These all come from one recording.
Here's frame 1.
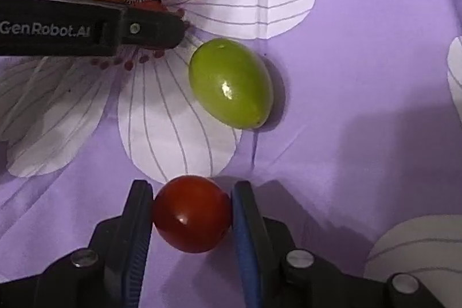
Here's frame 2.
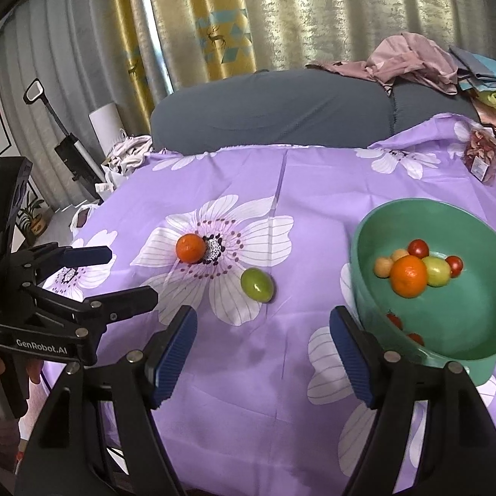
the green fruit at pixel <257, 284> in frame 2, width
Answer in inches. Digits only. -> 1.7
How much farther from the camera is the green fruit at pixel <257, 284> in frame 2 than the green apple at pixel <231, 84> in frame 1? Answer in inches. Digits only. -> 4.3
